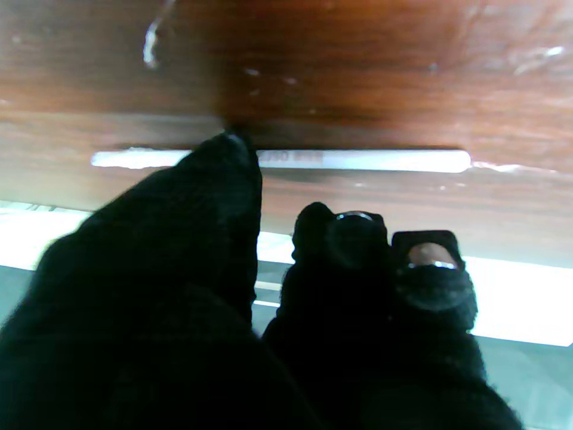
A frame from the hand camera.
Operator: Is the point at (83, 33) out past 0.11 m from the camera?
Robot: nope
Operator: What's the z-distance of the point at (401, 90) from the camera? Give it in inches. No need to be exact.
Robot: Somewhere near 3 in.
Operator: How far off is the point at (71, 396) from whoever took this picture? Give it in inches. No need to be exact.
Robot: 2 in, roughly.
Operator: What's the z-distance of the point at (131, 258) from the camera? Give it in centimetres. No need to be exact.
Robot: Looks like 6 cm.
